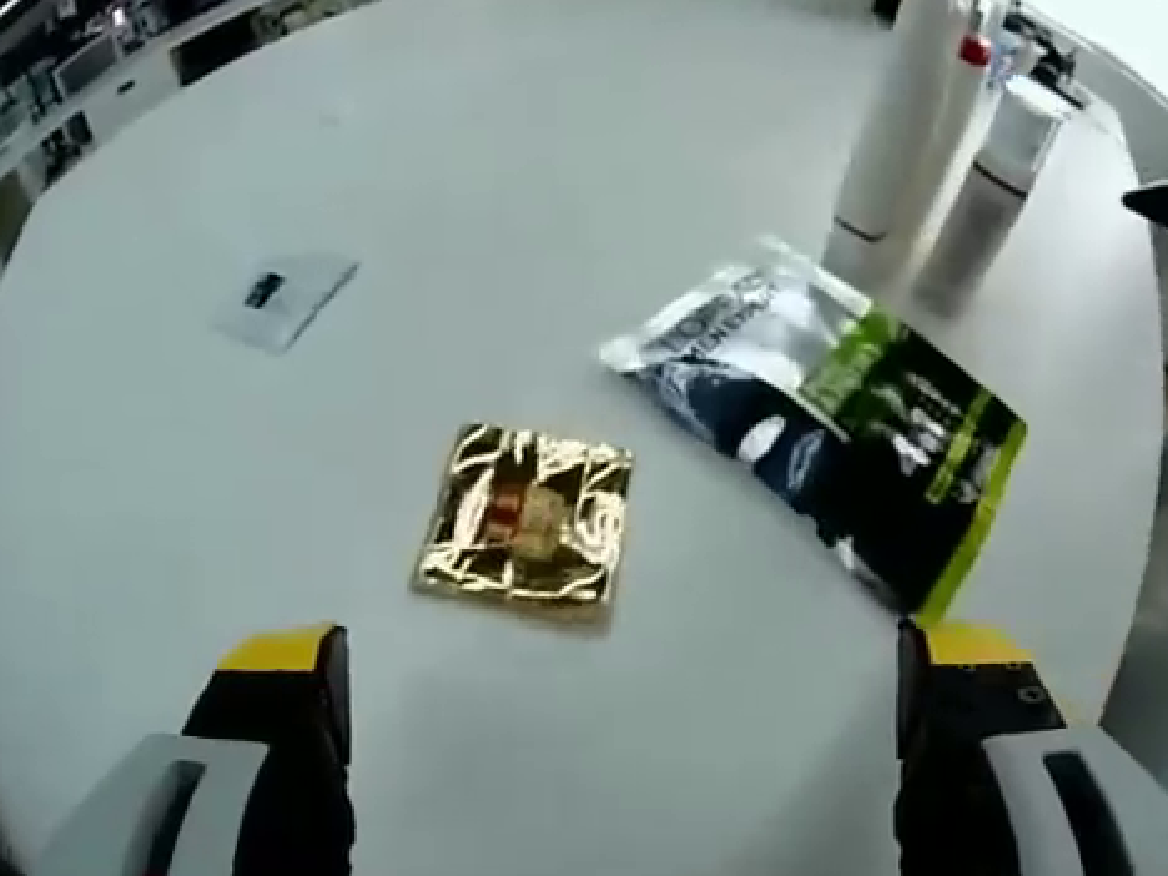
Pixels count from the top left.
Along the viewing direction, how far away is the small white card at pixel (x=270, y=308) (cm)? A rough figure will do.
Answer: It's roughly 22 centimeters from the lens.
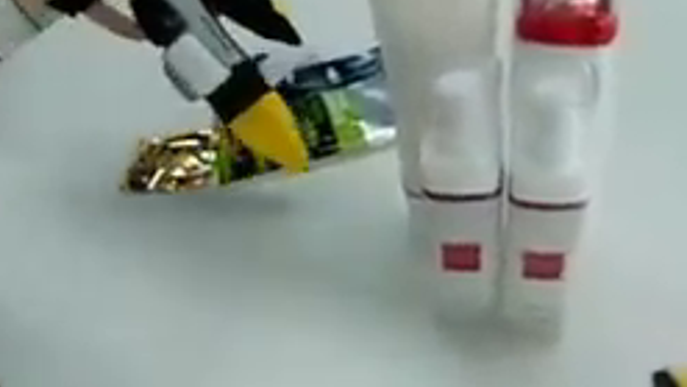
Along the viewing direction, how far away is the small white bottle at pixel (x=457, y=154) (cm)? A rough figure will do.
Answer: It's roughly 18 centimeters from the lens.
